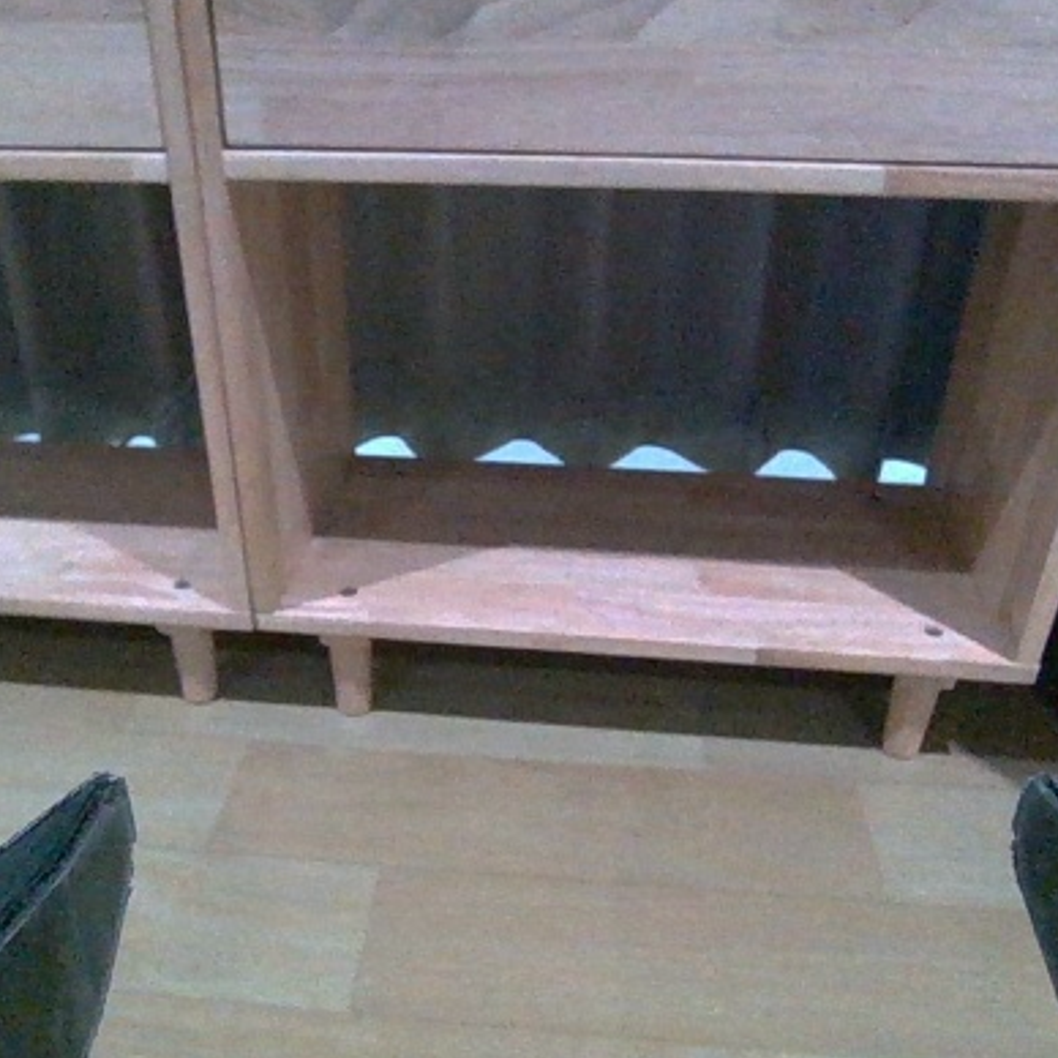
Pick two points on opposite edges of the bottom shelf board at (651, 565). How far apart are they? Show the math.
Actual size ≈ 57.0 cm
Edge pixels: (309, 542), (975, 587)
Size in the image = √((975 − 309)² + (587 − 542)²) = 668 px
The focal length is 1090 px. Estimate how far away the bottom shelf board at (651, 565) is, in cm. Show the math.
Distance = focal length × actual size / size in the image = 1090 × 57.0 / 668 = 93.0 cm
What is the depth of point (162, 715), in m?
0.90
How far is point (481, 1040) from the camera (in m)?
0.67
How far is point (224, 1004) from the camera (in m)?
0.69
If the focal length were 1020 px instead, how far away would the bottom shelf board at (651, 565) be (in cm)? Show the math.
Distance = focal length × actual size / size in the image = 1020 × 57.0 / 668 = 87.0 cm
